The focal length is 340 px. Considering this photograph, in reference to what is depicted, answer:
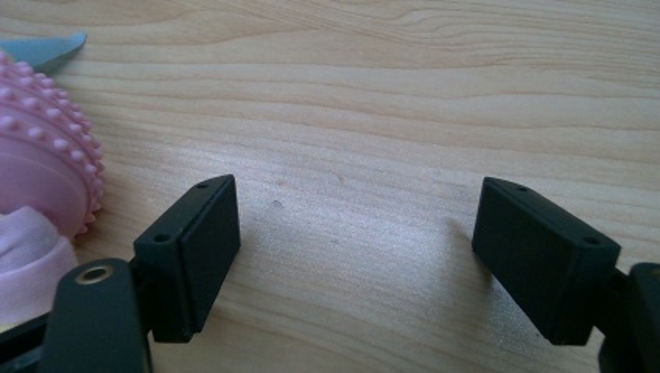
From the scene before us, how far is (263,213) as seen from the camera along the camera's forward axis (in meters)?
0.107

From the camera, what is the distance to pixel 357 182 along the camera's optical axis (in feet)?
0.368

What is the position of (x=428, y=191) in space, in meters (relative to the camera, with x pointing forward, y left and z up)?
(0.111, -0.032, -0.002)

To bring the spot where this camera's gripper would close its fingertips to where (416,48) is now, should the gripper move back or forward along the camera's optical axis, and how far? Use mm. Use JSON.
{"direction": "forward", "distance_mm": 31}

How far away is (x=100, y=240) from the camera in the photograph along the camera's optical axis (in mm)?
103

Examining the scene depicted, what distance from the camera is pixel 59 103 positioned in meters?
0.084

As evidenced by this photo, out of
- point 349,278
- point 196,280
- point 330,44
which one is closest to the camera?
point 196,280

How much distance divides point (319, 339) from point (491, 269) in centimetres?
5.0

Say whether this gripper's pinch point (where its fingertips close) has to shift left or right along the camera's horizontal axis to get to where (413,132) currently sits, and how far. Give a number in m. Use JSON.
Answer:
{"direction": "right", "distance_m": 0.021}

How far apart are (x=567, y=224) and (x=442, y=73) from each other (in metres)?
0.090

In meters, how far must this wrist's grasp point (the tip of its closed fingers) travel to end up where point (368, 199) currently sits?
0.005

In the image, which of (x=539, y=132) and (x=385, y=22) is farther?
(x=385, y=22)

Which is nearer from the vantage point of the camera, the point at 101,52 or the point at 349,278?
the point at 349,278

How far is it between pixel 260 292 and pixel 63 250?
47mm

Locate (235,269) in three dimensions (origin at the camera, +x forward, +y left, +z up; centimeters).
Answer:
(9.8, 2.7, -2.4)

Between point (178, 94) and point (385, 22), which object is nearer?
point (178, 94)

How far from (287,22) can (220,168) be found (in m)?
0.079

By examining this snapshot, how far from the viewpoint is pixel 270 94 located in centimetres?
13.0

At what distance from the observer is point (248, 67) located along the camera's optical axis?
5.41 inches

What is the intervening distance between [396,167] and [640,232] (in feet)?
0.254

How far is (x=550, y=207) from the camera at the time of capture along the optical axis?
6.9 cm

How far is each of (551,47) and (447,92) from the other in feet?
0.184

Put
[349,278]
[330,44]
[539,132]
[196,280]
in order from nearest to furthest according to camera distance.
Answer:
[196,280]
[349,278]
[539,132]
[330,44]

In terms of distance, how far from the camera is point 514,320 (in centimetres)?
9.2

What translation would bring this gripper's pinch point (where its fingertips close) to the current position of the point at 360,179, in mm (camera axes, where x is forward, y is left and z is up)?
(0, -1, 9)

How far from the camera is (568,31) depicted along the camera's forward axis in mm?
149

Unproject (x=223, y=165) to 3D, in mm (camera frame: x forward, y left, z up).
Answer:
(115, 36, 7)
